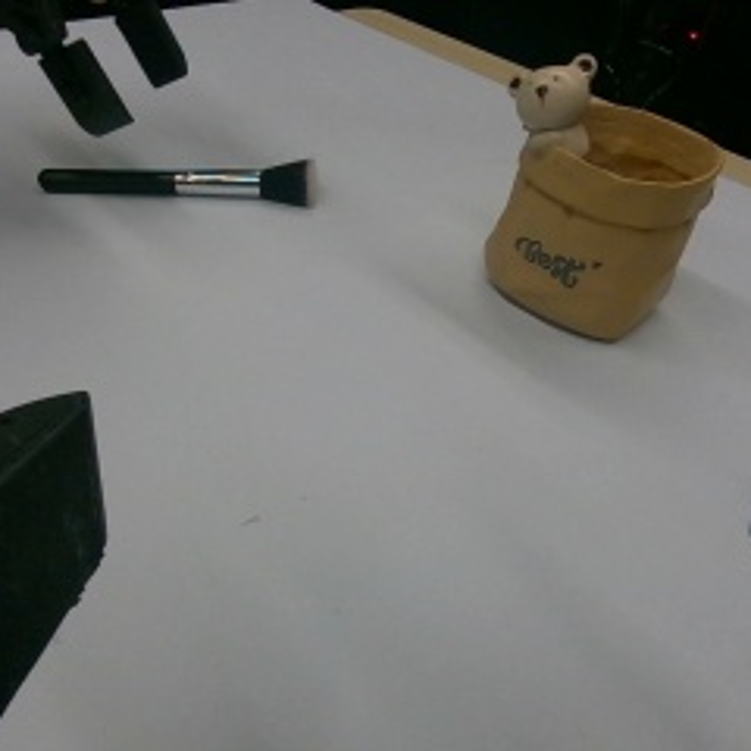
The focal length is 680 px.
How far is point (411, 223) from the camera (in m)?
0.37
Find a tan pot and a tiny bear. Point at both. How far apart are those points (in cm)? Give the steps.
Tan pot: at (583, 248), depth ≈ 27.3 cm
Tiny bear: at (552, 92), depth ≈ 25.4 cm
Gap across the image ≈ 5.8 cm
Depth gap = 27.3 − 25.4 = 1.9 cm
Total distance = √(gap across the image² + depth gap²) = √(5.8² + 1.9²) = 6.1 cm
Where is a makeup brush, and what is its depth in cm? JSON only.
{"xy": [280, 183], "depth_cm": 36.6}
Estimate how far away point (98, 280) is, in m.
0.31
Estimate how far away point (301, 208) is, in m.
0.37
